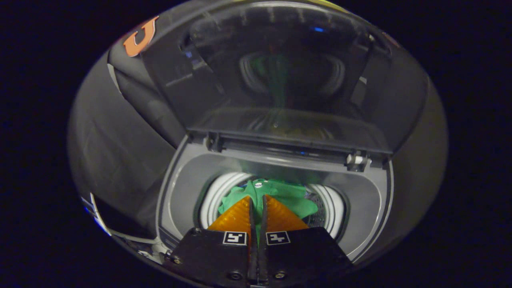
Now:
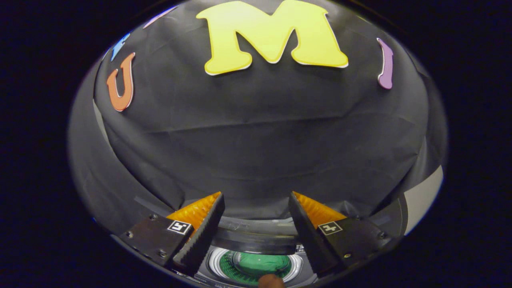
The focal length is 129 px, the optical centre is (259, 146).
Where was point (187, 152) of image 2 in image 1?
hidden
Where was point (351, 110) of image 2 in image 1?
out of view
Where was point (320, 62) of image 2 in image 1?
out of view
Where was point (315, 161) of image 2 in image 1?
hidden
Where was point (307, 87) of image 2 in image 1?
out of view
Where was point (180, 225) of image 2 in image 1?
on the gripper
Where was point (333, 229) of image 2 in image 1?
on the gripper
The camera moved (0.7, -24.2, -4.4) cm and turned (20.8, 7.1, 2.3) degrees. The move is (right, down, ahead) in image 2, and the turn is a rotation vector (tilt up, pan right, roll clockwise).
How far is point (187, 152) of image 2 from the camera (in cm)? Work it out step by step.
Same point in image 1: hidden, so can't triangulate
Depth ≈ 45.0 cm
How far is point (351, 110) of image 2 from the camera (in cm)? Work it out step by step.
Same point in image 1: out of view, so can't triangulate
Depth ≈ 33.1 cm
